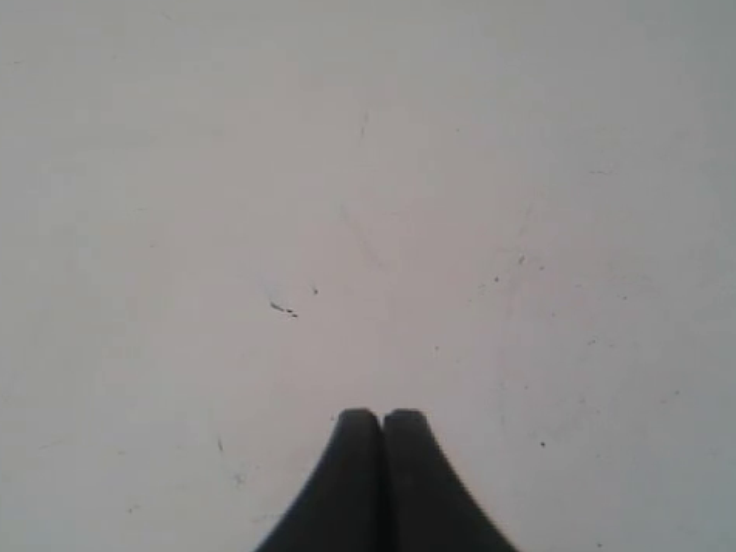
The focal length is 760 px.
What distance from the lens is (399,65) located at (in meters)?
0.47

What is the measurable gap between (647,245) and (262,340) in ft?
0.56

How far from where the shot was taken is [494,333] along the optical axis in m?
0.30

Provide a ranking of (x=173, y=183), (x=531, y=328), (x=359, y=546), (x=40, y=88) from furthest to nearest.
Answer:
1. (x=40, y=88)
2. (x=173, y=183)
3. (x=531, y=328)
4. (x=359, y=546)

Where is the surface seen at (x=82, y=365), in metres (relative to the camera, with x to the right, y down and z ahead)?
(-0.109, 0.034, 0.294)

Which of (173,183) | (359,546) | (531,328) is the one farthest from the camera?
(173,183)

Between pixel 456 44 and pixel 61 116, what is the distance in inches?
9.61

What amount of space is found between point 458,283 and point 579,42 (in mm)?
236

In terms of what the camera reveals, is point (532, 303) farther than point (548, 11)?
No

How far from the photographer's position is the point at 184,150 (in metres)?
0.41

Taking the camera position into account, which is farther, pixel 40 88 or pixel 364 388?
pixel 40 88

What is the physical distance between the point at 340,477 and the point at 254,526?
160 millimetres

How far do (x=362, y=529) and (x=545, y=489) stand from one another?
177mm

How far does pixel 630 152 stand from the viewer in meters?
0.39

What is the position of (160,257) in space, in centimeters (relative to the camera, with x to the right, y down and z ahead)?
(-9.3, -0.8, 34.1)

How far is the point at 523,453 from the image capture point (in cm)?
25.6

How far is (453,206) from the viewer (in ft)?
1.18

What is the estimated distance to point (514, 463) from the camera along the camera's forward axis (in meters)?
0.25

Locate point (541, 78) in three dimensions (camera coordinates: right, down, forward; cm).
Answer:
(10.2, -11.6, 44.7)

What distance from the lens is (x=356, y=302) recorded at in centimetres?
31.4

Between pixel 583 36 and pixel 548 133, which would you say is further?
pixel 583 36

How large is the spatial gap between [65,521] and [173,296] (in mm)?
104

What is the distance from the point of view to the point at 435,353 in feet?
0.95
